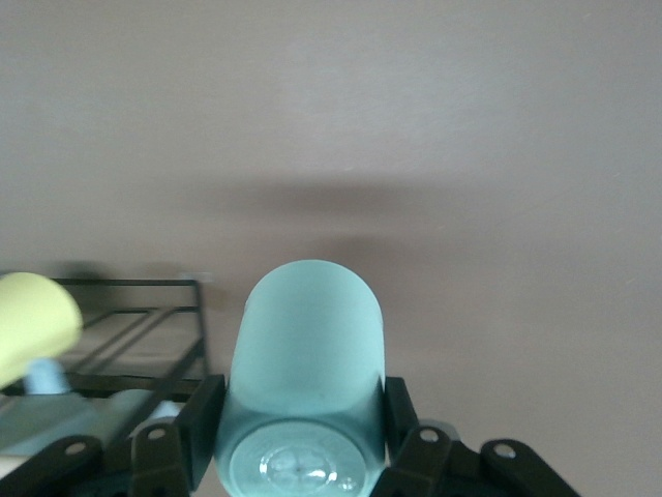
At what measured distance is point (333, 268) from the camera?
0.186m

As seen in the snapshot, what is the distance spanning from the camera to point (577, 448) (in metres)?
0.409

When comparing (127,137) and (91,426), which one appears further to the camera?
(127,137)

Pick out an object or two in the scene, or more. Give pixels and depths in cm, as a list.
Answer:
- cup (305, 362): 13.0 cm

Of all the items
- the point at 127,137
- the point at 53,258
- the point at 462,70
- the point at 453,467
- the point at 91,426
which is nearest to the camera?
the point at 453,467

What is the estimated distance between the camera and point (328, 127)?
344 mm

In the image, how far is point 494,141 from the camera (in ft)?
1.110

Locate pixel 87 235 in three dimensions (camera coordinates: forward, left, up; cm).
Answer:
(38.3, 23.7, 1.4)

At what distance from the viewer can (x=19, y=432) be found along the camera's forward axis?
0.917 ft

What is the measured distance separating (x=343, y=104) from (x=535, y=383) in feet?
1.061

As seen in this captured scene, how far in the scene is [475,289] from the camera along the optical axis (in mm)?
373

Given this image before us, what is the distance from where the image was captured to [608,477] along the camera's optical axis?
415 mm

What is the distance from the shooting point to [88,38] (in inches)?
13.28

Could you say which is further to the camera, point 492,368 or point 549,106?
point 492,368

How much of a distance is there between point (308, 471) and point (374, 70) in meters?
0.303

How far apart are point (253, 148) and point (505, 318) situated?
0.280 m

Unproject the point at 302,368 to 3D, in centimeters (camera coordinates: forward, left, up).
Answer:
(12.8, 1.0, -3.8)

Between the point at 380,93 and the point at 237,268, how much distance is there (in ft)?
0.668
